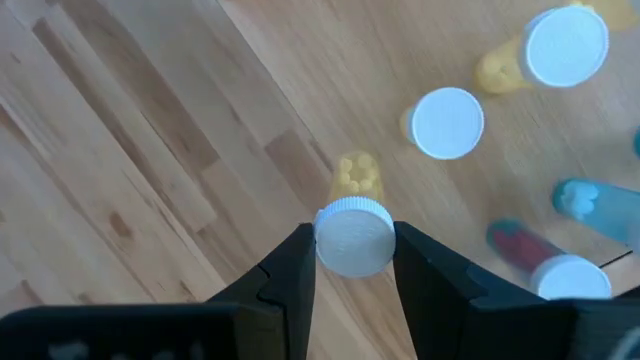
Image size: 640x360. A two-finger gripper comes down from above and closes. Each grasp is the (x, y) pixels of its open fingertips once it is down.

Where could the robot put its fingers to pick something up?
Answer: [[420, 173], [441, 69]]

